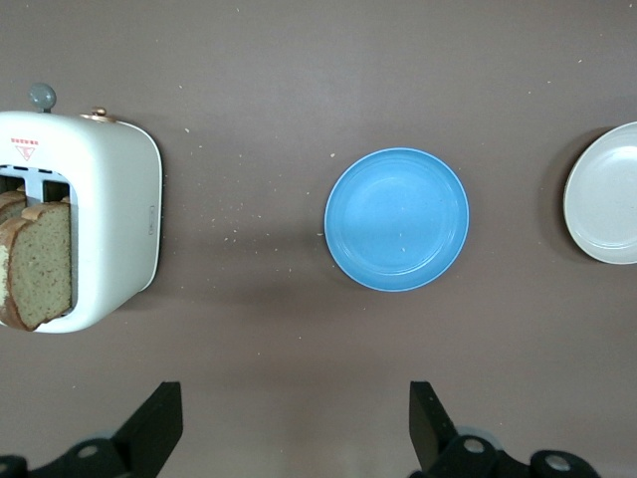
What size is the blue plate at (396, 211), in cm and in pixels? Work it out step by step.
True size ≈ 19.9 cm
Opposite edges: (324, 219), (468, 219)
Size in the image = 468 - 324 = 144 px
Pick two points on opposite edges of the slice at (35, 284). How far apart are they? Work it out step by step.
True size ≈ 11.0 cm
Opposite edges: (35, 205), (35, 328)
Size in the image = 328 - 205 = 123 px
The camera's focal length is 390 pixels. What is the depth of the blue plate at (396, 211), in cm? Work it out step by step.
Depth = focal length · true size / size in the image = 390 · 19.9 / 144 = 53.9 cm
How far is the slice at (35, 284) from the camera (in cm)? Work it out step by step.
Depth = focal length · true size / size in the image = 390 · 11.0 / 123 = 34.9 cm
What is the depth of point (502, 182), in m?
0.546
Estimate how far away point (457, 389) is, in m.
0.618
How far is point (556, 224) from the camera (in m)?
0.562
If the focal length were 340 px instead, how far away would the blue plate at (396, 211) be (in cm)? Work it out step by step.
Depth = focal length · true size / size in the image = 340 · 19.9 / 144 = 47.0 cm
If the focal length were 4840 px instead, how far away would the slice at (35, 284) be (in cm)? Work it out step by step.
Depth = focal length · true size / size in the image = 4840 · 11.0 / 123 = 432.8 cm
